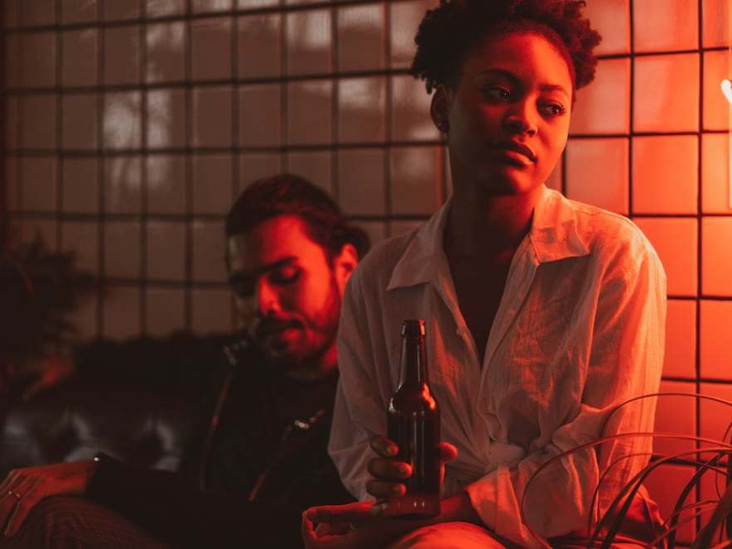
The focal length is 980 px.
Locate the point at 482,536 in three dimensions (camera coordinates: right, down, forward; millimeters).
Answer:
(209, 473, 1753)

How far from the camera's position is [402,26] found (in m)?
2.71

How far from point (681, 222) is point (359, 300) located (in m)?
0.81

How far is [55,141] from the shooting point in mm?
3279

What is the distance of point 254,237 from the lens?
260 centimetres

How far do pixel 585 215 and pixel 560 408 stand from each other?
16.3 inches

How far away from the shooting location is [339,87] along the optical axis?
283 cm

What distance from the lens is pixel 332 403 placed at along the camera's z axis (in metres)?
2.54

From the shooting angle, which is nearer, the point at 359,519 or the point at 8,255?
the point at 359,519

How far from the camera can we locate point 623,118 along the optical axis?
2398 mm

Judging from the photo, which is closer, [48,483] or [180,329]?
[48,483]

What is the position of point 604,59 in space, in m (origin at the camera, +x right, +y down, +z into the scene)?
(0.59, -0.54, 2.41)

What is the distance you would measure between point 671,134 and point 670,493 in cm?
87

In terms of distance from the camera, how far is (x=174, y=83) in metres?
3.07

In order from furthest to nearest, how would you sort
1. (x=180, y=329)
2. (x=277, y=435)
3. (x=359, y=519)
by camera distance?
(x=180, y=329)
(x=277, y=435)
(x=359, y=519)

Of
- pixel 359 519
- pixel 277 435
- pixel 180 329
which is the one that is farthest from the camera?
pixel 180 329

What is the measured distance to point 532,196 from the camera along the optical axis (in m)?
2.03

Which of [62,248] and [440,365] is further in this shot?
[62,248]

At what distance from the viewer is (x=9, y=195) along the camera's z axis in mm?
3370

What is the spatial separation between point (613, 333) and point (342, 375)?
0.62 metres

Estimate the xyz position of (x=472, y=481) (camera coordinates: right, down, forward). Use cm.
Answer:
(22, 42, 198)

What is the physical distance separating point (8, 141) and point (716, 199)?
7.62 feet

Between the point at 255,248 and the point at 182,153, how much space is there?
644mm
